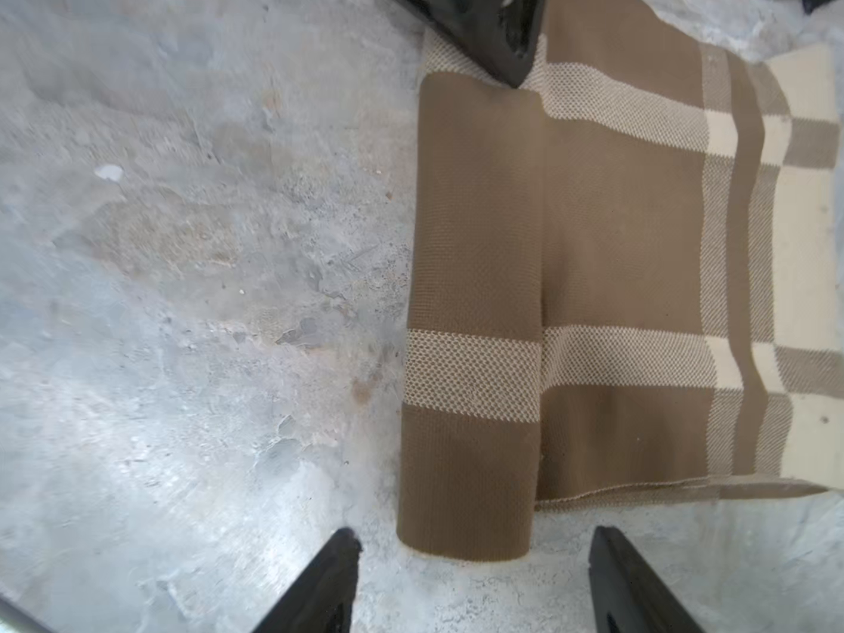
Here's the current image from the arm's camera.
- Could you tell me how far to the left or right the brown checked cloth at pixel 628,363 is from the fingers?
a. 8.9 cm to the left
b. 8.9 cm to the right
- b
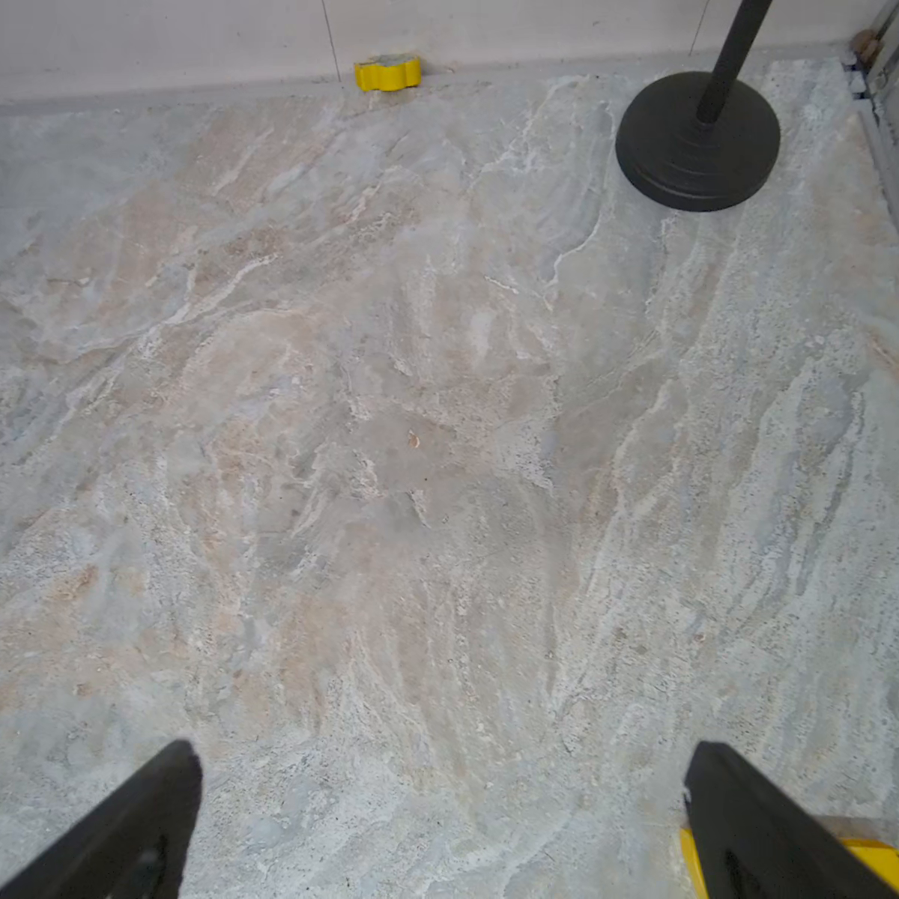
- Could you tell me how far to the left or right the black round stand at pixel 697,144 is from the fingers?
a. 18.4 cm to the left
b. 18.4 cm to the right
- b
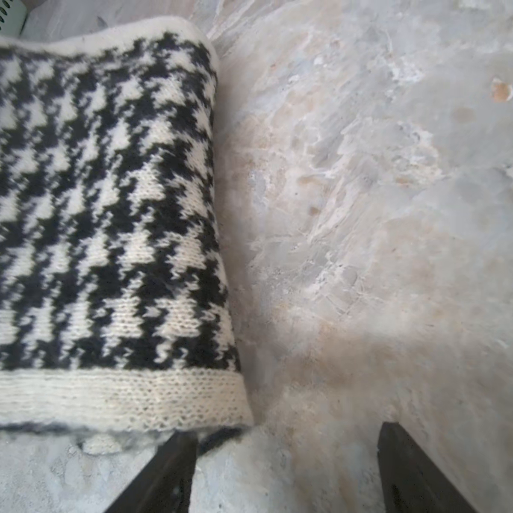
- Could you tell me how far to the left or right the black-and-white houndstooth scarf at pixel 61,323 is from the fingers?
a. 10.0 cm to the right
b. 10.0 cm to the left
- b
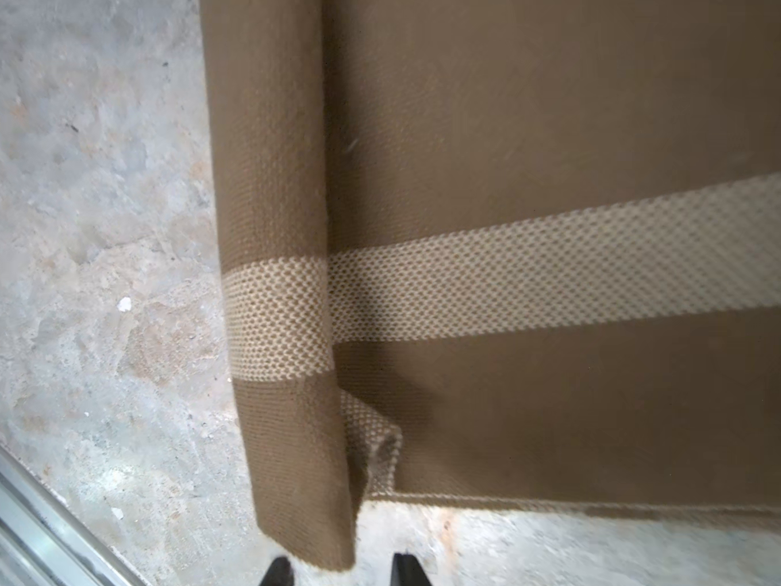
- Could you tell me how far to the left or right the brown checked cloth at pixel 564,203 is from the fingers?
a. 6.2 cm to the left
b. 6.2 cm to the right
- b
